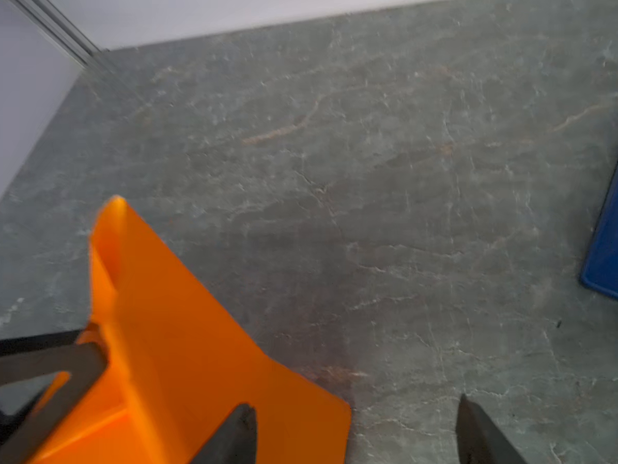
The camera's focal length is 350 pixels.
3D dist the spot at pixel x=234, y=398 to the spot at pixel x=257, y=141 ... 12.3 inches
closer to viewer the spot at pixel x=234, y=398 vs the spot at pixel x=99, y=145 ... the spot at pixel x=234, y=398
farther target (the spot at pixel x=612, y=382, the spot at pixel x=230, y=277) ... the spot at pixel x=230, y=277
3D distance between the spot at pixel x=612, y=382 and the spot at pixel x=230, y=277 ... 12.3 inches
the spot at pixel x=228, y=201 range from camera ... 15.7 inches
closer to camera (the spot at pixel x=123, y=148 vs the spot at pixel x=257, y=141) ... the spot at pixel x=257, y=141
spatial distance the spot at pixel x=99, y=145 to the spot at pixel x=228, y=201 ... 10.6 inches
